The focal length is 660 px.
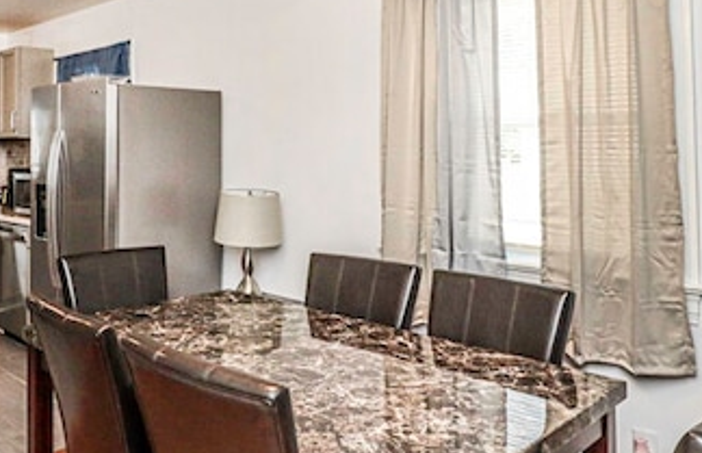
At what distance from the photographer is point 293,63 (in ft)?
11.1

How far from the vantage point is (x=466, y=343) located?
7.43 feet

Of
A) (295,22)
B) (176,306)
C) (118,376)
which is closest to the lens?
(118,376)

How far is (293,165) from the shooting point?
3.46 m

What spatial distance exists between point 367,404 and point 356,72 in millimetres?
1907

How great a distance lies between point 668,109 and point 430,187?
35.4 inches

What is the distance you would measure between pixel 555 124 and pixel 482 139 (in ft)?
0.94

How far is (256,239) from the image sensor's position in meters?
3.32

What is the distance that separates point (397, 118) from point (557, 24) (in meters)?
0.74

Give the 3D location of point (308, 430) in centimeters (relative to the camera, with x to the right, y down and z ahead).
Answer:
(-10, 42, 146)

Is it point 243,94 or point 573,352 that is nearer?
point 573,352

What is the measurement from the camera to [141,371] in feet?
4.47

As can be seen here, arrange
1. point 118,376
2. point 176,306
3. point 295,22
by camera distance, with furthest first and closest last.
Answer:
point 295,22 > point 176,306 > point 118,376

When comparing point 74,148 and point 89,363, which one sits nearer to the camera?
point 89,363

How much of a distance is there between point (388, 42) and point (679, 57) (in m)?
1.10

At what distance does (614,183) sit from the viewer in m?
2.50

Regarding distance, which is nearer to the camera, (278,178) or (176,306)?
(176,306)

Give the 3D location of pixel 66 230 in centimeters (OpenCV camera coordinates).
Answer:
(-166, 4, 366)

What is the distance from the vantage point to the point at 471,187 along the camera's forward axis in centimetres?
283

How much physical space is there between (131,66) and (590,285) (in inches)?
125

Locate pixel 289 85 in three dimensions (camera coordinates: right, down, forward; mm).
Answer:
(-329, -744, 3420)

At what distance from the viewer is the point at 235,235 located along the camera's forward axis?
3323 millimetres

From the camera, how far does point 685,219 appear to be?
8.00ft
